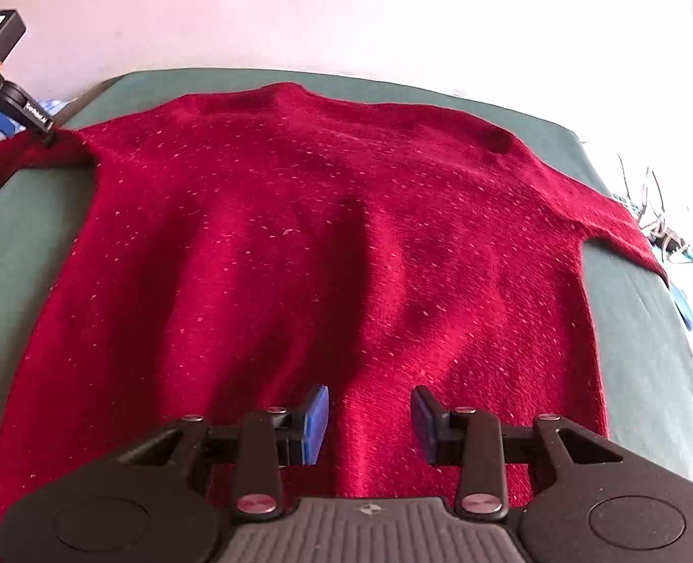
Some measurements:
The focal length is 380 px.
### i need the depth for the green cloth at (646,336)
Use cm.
24.4 centimetres

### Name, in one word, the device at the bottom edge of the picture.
Gripper

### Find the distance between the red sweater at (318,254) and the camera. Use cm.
23.9 centimetres

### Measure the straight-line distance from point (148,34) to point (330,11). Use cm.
29.2 centimetres

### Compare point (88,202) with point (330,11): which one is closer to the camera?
Point (88,202)

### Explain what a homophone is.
A homophone is a word that sounds the same as another word but has a different meaning, such as "pair" and "pear".

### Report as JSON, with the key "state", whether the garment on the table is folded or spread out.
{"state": "spread out"}

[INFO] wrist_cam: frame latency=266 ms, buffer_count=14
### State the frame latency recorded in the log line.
266 ms

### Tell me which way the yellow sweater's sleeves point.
The sweater is red, not yellow, and its sleeves point out to the left and right.

